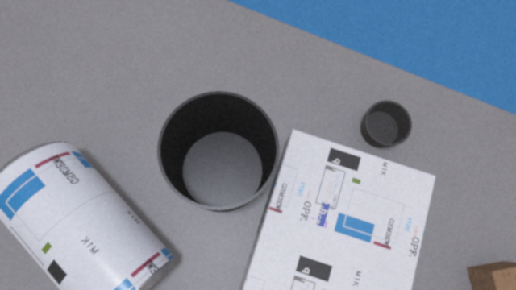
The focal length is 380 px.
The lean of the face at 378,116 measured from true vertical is 89°.
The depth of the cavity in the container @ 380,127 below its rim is 18 millimetres.
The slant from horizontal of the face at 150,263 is 45°.
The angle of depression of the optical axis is 77°.
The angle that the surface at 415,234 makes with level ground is 0°.
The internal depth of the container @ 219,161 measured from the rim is 84 millimetres.
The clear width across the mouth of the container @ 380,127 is 36 millimetres.
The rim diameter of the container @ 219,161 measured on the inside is 70 millimetres.
